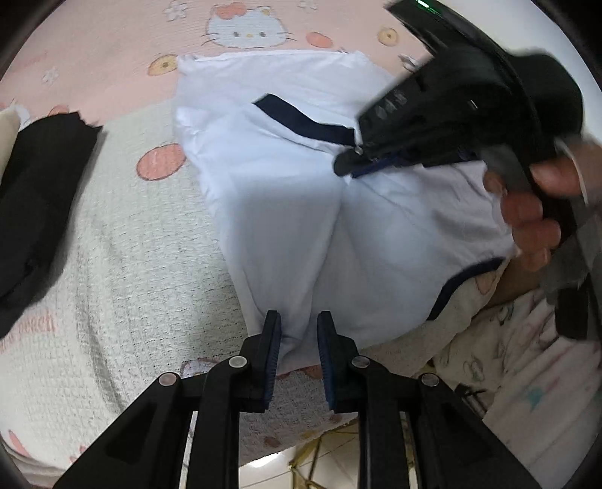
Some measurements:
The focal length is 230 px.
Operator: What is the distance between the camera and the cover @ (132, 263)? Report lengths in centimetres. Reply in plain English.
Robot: The range from the camera to the cover @ (132, 263) is 15.8 centimetres.
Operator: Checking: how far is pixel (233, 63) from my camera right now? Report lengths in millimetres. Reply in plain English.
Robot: Measured from the camera, pixel (233, 63) is 299 millimetres away.
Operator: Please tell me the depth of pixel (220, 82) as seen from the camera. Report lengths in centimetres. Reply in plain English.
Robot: Relative to the camera, pixel (220, 82) sits at a depth of 27.7 centimetres.
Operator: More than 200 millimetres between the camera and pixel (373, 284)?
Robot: nope
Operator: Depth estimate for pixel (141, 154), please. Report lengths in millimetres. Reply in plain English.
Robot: The camera sees pixel (141, 154) at a depth of 212 millimetres.
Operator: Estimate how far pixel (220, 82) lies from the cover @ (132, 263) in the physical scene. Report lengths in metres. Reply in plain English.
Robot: The distance of the cover @ (132, 263) from pixel (220, 82) is about 0.311 metres.
